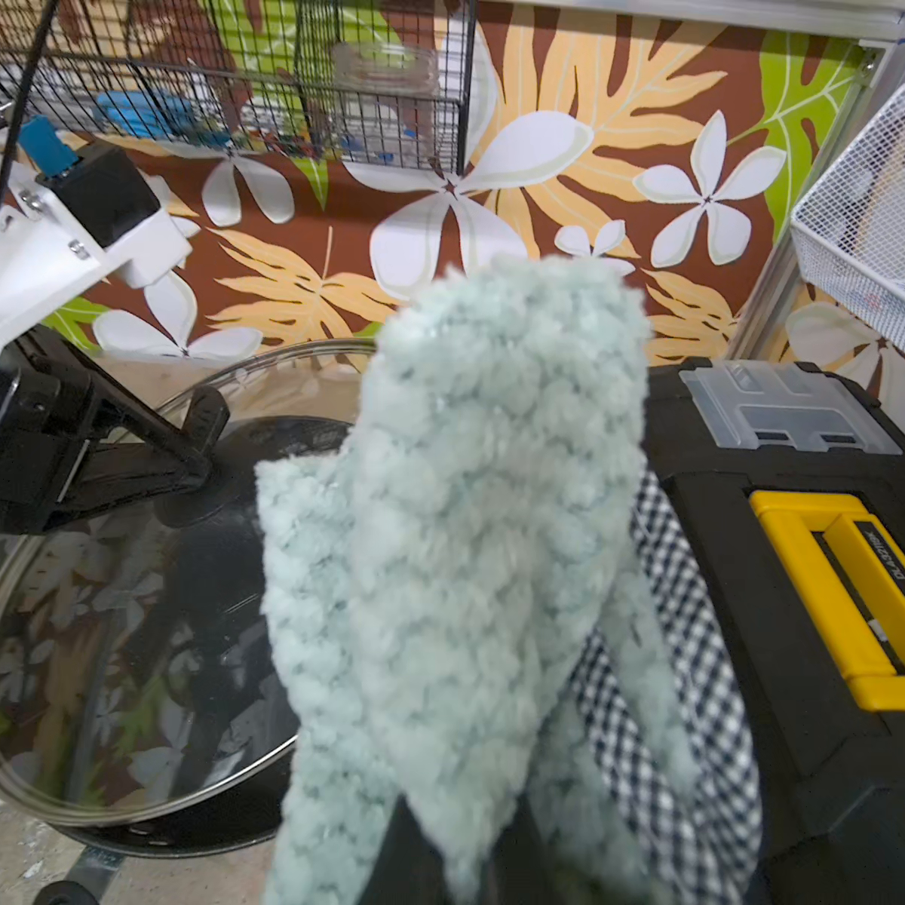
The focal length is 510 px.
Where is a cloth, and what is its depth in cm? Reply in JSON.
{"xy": [485, 582], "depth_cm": 6.9}
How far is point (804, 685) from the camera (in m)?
0.235
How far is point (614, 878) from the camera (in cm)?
7.2
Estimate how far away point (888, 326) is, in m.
0.281
